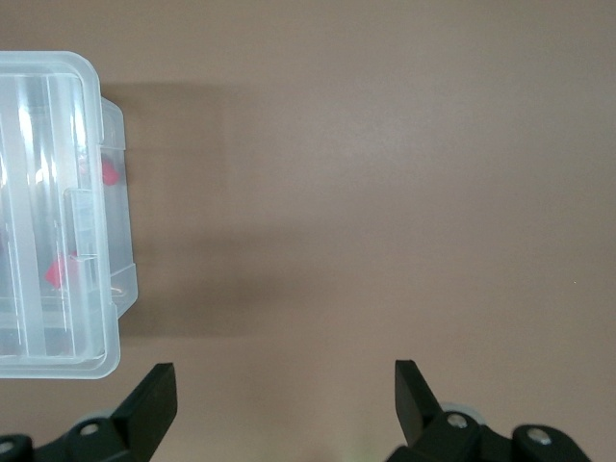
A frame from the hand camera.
From where the camera is, is the spot at pixel (295, 414) the more distant one compared to the spot at pixel (337, 23)?
Yes
What's the additional depth of the spot at pixel (536, 420) compared with the spot at pixel (108, 293)? Measure in centimeters. No need to be exact. Number only.
19
how far away is the spot at pixel (297, 25) from the camera in this shot
Measure in centimeters. No need to be exact. Number only.
57
How far from the camera would you say the spot at pixel (580, 140) is? Measure in centimeters. No need to be exact. Number only.
59
